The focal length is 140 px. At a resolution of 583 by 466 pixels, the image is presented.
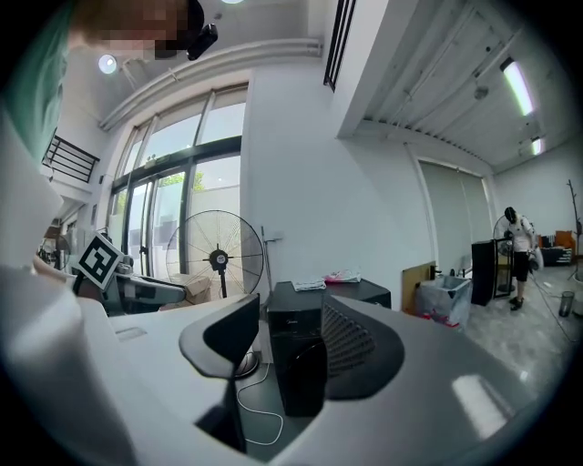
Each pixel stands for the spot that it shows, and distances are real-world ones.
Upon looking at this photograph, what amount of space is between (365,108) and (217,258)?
197.8cm

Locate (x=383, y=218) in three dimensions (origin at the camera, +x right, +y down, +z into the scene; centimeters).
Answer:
(101.6, -10.2, 134.2)

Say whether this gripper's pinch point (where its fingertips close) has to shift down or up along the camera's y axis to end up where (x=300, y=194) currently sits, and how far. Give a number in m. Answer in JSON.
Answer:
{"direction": "up", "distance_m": 0.398}

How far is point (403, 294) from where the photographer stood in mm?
1207

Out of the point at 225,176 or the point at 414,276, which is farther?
the point at 225,176

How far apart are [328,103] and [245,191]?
1.76m

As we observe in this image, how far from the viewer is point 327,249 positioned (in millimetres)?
1304

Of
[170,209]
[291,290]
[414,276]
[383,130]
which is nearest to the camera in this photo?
[291,290]

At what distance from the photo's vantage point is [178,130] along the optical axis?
6.210ft

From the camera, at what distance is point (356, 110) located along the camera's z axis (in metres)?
1.06

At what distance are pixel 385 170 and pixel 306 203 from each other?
3.622ft

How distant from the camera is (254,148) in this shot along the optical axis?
1449mm

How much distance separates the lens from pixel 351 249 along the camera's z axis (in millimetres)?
1302

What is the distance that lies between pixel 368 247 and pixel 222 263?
1379mm

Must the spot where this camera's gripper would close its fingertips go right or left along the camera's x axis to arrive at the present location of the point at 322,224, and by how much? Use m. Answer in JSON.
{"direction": "right", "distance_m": 0.321}

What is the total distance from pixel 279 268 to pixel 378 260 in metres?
1.03

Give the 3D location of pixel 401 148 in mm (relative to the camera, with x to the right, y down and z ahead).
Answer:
(1568, -1123, 1472)

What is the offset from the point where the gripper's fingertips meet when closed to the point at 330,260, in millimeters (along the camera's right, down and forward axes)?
(396, 264, 1184)

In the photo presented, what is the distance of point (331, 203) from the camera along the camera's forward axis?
4.468 ft

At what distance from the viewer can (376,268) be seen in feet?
4.19

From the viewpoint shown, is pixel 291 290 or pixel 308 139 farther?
pixel 308 139

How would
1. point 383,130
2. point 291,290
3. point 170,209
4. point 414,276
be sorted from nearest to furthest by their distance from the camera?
1. point 291,290
2. point 414,276
3. point 383,130
4. point 170,209

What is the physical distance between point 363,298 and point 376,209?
1.15 meters

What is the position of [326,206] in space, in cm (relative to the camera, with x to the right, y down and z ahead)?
(36.8, -22.4, 135.8)

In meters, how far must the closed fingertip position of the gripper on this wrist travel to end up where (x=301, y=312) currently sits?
0.52

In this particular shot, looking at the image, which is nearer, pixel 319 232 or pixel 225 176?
pixel 319 232

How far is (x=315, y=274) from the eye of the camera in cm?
127.5
